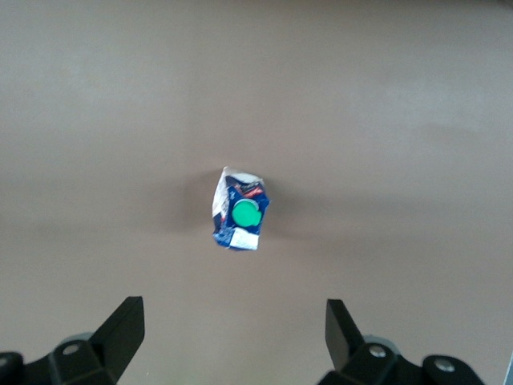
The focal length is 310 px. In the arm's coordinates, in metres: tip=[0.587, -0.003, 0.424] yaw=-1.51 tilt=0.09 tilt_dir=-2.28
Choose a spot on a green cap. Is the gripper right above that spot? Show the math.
Green cap: at (246, 216)
Going straight down, the gripper lands at: (236, 208)
Error right in the image: about 0.012 m
Error up in the image: about -0.010 m
Image right, in the arm's axes = (cos(yaw), sin(yaw)) = (cos(-1.51), sin(-1.51)) = (0.061, -0.998)
Image up, in the arm's axes = (-sin(yaw), cos(yaw)) = (0.998, 0.061)
Move = error right * image right + error up * image up = 0.012 * (0.061, -0.998) + (-0.010) * (0.998, 0.061) = (-0.009, -0.013) m
New position = tip + move = (0.587, -0.003) + (-0.009, -0.013) = (0.578, -0.016) m
Length of the move = sqrt((-0.009)^2 + (-0.013)^2) = 0.016 m
Lined up (within 0.02 m)? 0.016 < 0.02, so yes
